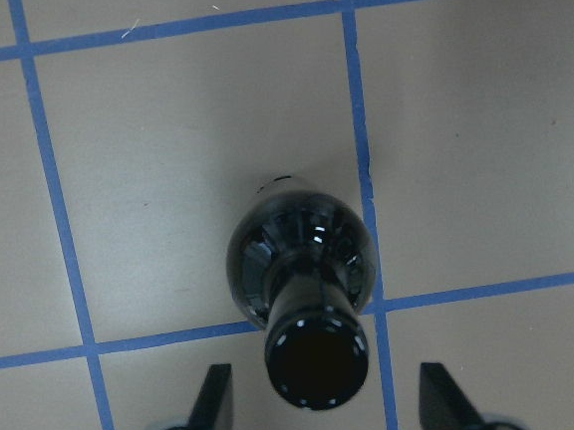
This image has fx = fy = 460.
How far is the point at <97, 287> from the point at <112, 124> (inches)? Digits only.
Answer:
5.1
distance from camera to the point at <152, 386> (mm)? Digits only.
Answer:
388
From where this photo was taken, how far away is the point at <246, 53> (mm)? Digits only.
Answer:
346
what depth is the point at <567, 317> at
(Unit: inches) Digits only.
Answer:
15.2
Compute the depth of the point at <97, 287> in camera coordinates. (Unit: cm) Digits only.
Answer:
37.3
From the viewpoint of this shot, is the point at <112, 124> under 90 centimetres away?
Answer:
yes
